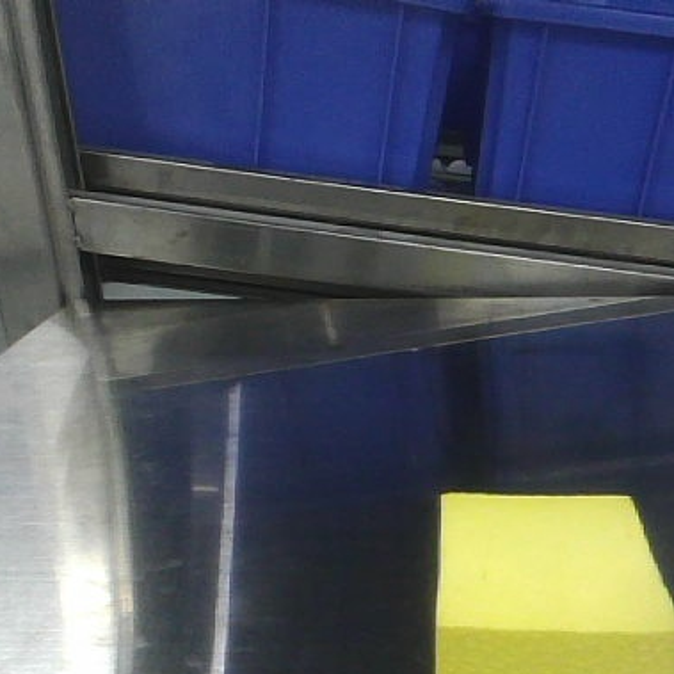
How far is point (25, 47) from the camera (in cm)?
60.4
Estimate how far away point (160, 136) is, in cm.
70.6
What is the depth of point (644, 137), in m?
0.694
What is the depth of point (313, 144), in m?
0.704
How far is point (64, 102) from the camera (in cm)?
64.7
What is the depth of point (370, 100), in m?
0.687
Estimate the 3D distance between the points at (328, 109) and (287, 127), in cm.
3.6
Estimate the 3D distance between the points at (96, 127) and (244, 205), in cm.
14.5
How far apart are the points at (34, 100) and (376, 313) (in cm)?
28.2
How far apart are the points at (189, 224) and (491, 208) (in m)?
0.233
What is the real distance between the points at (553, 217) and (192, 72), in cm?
30.5
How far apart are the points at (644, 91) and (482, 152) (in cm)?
13.4
